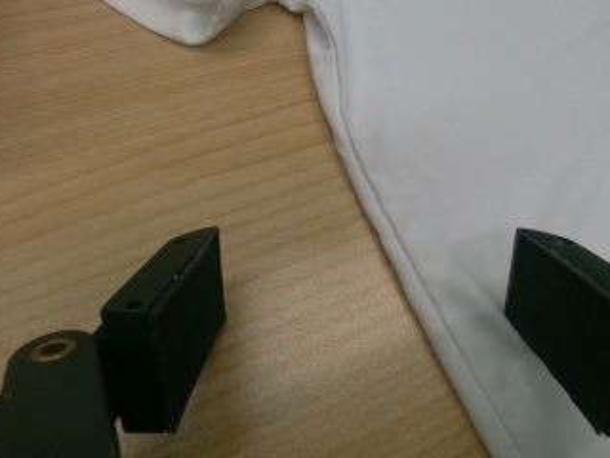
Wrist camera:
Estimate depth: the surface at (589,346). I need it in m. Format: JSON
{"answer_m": 0.067}
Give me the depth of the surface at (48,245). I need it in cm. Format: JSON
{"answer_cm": 12.0}
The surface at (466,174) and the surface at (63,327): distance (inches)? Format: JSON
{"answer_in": 4.7}
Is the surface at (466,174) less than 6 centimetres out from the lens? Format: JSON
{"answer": false}
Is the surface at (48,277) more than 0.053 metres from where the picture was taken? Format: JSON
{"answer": true}
